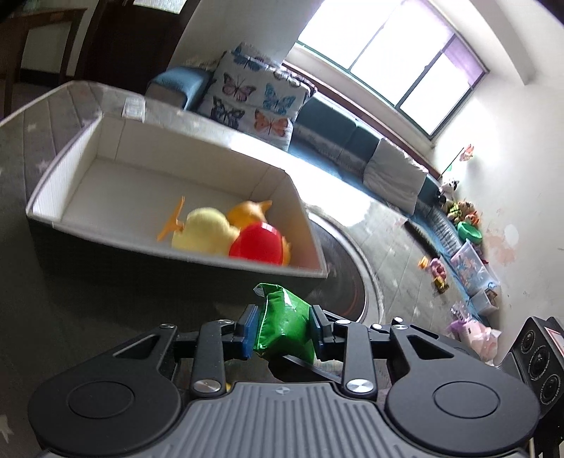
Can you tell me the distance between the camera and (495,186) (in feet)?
5.967

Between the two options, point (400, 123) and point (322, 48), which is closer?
point (322, 48)

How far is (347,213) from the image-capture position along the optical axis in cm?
57.3

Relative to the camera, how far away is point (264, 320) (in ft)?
0.465

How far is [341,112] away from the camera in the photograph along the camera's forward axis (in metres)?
1.755

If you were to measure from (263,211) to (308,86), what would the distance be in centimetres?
158.3

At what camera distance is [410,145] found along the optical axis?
2589 mm

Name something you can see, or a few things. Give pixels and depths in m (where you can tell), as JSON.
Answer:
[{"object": "red ball", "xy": [259, 243], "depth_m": 0.246}, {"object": "cardboard box", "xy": [166, 243]}, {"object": "glossy green pouch", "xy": [283, 326], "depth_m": 0.134}, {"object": "yellow plush", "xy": [204, 234], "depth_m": 0.235}]

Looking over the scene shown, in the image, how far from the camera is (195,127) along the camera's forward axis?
0.481m

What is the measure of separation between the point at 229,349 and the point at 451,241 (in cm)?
240.3

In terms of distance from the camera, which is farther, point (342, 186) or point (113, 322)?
point (342, 186)

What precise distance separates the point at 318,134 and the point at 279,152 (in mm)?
1397

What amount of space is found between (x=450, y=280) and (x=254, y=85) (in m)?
1.438

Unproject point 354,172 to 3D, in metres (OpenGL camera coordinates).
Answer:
(0.565, 0.615, -2.003)

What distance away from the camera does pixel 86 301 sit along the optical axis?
178 millimetres

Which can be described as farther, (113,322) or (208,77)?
(208,77)

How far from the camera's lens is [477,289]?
1612 millimetres

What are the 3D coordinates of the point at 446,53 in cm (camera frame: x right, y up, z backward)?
(181.5, 218.1, -189.1)
